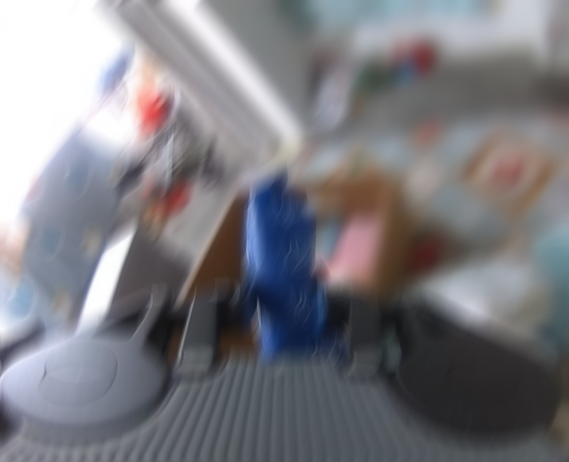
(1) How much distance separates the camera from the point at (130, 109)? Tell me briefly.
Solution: The camera is 2.1 meters from the point at (130, 109).
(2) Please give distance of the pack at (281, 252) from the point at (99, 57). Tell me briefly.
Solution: About 2.9 meters apart.
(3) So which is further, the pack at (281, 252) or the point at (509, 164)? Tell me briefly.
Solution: the point at (509, 164)
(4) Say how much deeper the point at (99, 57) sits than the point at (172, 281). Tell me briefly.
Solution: About 0.3 meters.
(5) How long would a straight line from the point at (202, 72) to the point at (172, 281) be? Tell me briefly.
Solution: My estimate is 1.2 meters.
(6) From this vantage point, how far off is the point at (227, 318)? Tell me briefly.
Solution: 0.1 meters from the camera.
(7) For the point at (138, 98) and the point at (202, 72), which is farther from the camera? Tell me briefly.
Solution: The point at (138, 98) lies farther out.
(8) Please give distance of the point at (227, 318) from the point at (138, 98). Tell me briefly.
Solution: ~2.5 meters
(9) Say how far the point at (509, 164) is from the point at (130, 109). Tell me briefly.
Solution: Straight line: 2.6 meters.
